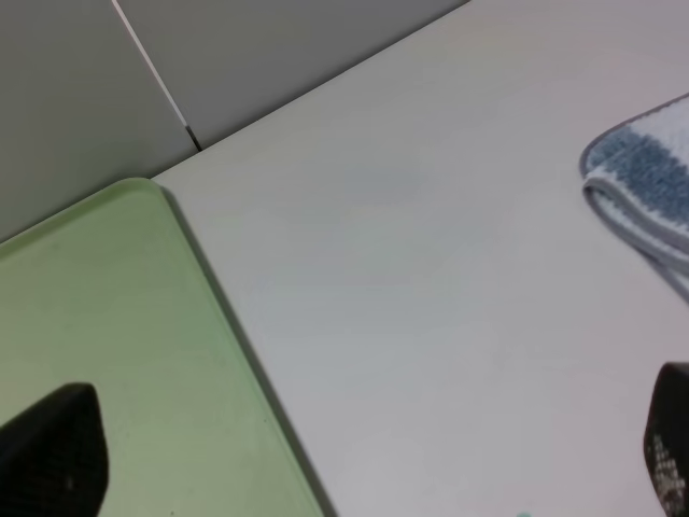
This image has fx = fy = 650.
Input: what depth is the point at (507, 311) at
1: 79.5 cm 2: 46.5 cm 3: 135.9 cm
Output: 2: 46.5 cm
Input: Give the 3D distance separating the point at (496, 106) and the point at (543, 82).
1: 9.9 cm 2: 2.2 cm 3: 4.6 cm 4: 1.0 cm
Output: 3: 4.6 cm
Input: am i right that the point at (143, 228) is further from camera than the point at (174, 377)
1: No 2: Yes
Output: 2: Yes
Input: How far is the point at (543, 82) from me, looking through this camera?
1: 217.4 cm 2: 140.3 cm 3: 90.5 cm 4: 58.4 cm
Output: 4: 58.4 cm
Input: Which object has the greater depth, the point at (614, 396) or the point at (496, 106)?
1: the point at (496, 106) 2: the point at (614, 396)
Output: 1: the point at (496, 106)
